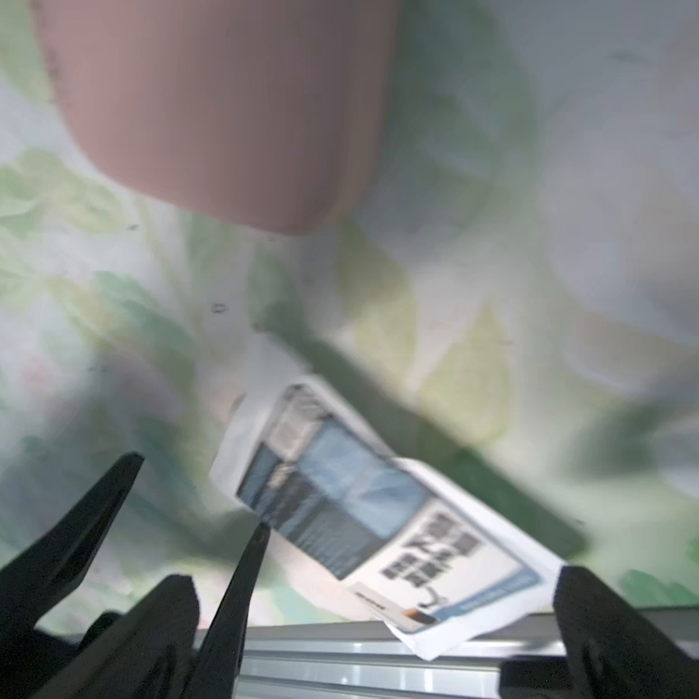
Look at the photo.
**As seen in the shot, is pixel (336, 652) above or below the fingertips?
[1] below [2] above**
1

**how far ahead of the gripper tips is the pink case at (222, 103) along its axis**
2.2 cm.

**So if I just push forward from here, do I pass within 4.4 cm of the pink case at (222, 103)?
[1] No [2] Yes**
1

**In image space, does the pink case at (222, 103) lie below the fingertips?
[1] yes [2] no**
2

